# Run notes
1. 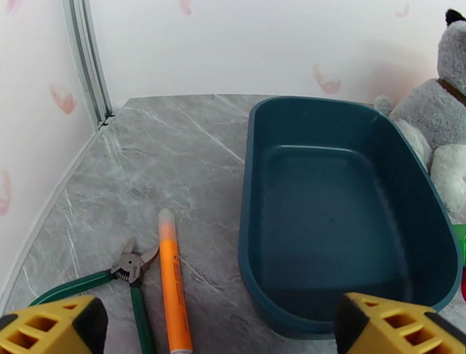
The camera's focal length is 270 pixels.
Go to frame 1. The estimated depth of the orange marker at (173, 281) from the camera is 19 cm.
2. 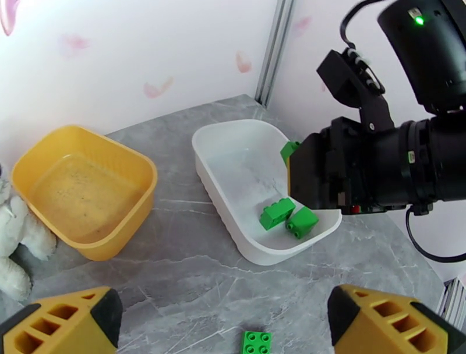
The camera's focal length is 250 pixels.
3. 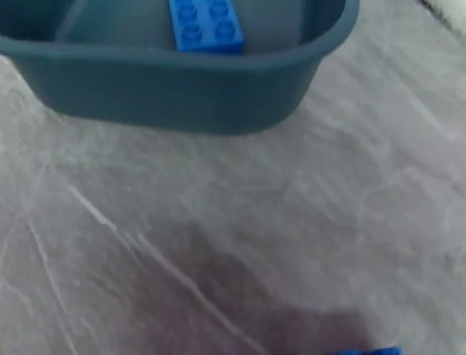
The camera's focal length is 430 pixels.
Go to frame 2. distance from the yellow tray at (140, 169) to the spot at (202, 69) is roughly 28 cm
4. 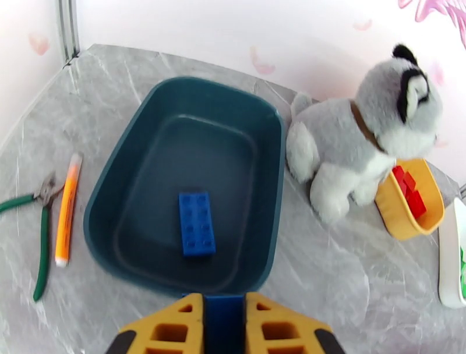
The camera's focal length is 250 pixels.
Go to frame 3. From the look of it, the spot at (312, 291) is 16 cm from the camera.
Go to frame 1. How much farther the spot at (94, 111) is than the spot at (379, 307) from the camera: 36 cm.
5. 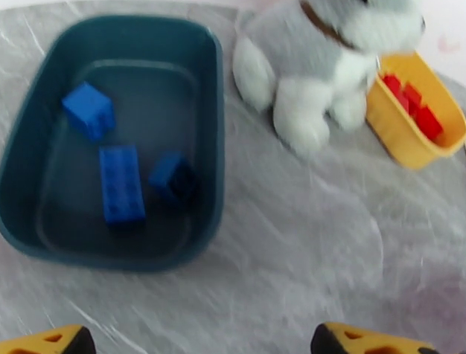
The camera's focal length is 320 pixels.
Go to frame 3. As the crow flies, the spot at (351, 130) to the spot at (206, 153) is 7 cm.
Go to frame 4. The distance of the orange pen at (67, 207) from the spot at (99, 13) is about 38 cm.
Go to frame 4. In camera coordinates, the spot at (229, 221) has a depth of 27 cm.
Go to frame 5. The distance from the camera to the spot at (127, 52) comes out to 31 cm.
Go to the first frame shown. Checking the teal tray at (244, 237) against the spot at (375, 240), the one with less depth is the teal tray at (244, 237).
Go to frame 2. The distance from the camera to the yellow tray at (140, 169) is 34 cm.
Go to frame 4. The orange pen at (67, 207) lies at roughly 22 cm from the camera.
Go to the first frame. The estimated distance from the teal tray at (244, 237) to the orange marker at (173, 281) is 8 cm.
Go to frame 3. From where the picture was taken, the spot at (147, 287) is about 16 cm away.
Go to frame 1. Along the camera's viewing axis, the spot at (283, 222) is 24 cm out.
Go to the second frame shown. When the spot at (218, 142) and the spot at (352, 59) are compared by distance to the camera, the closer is the spot at (352, 59).
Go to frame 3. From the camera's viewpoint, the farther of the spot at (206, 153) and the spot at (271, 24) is the spot at (271, 24).
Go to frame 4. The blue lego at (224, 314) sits 7 cm from the camera.
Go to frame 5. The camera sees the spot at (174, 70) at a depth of 32 cm.
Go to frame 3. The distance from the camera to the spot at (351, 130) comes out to 20 cm.
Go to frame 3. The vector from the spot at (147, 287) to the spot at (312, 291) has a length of 7 cm.
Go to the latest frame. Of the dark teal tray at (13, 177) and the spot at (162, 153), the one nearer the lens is the dark teal tray at (13, 177).
